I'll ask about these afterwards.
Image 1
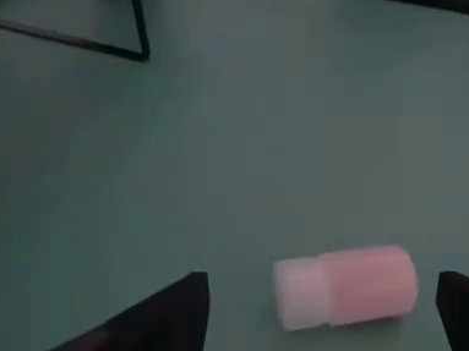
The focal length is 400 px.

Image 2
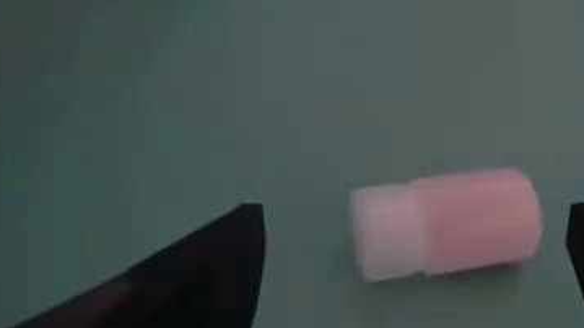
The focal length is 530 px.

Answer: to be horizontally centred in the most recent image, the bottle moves left.
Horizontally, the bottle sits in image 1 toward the right.
